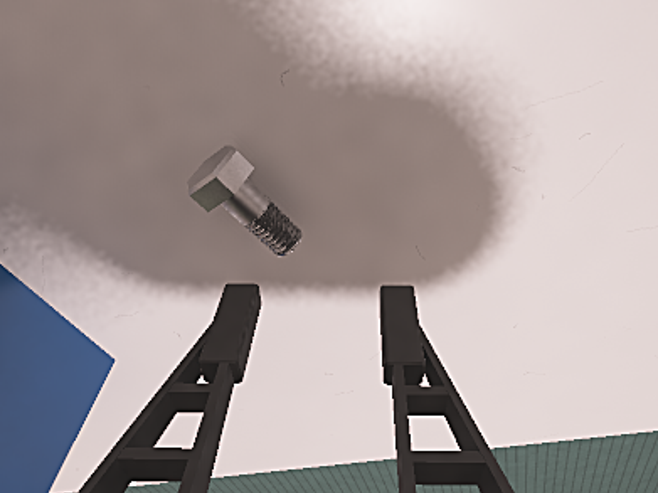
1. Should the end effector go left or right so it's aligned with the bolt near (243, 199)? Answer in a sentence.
Aligning the TCP with the bolt near (243, 199) requires a shift to the left.
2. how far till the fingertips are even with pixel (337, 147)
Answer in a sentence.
Moving straight along its axis, the tool tip reaches the level of pixel (337, 147) after 1.4 cm.
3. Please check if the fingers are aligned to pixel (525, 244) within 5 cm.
No
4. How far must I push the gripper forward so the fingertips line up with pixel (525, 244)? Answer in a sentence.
Projected onto the approach axis, the distance from the fingertips to pixel (525, 244) comes to 1.6 cm.
